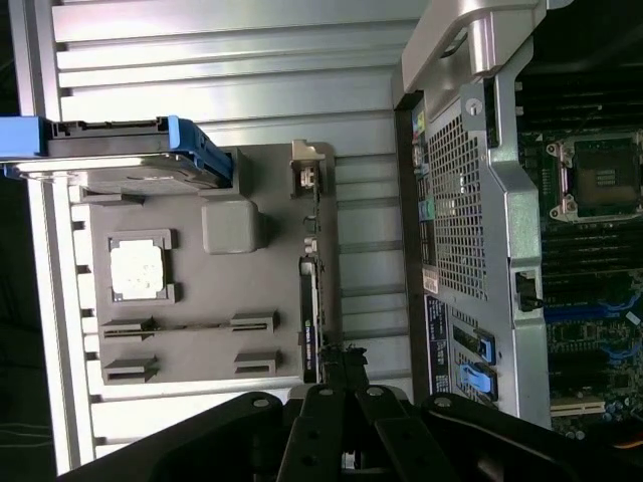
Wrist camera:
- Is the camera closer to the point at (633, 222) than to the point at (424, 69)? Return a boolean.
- False
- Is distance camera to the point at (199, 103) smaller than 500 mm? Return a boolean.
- True
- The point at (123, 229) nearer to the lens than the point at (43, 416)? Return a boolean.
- True
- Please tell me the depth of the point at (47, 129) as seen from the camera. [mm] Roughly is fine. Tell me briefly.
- Maybe 198 mm.
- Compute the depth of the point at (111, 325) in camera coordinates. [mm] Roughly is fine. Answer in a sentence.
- The point at (111, 325) sits about 327 mm away.
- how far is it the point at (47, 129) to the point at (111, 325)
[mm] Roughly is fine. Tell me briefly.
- Somewhere around 183 mm.
